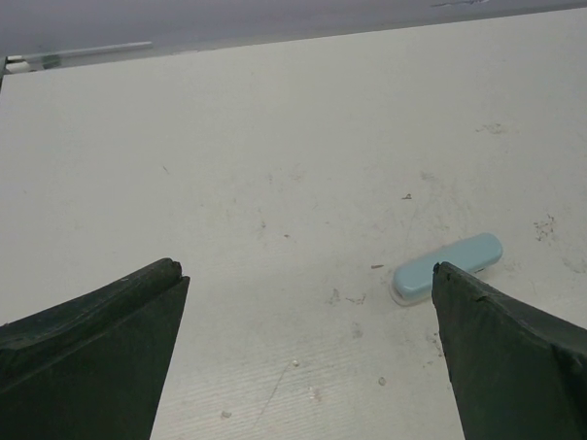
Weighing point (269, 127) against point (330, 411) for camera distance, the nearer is point (330, 411).
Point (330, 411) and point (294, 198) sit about 0.217 meters from each other.
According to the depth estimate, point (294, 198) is 0.462 meters from the camera.
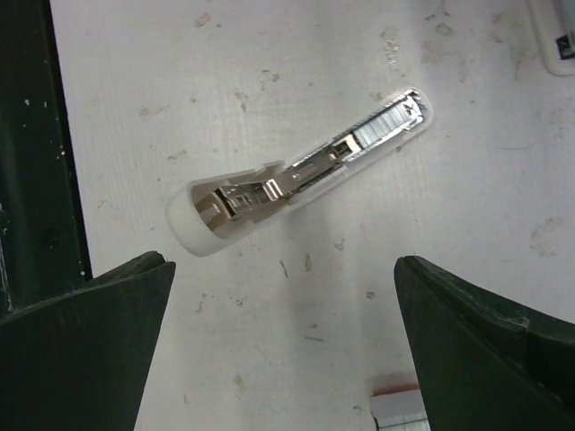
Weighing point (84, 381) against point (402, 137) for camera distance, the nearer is point (84, 381).
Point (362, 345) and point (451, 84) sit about 0.174 meters from each other.
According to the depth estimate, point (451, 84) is 0.237 meters from the camera.
